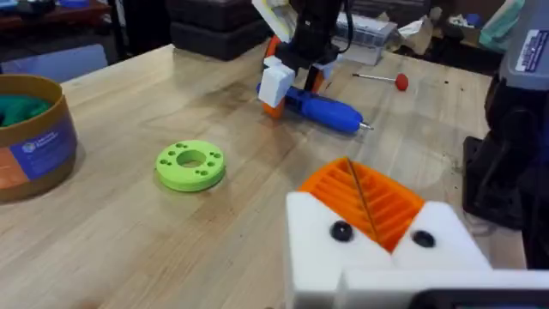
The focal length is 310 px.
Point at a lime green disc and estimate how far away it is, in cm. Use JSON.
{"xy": [190, 161], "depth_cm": 43.4}
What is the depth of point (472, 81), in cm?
77.9
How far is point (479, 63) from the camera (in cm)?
129.5
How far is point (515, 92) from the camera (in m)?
0.350
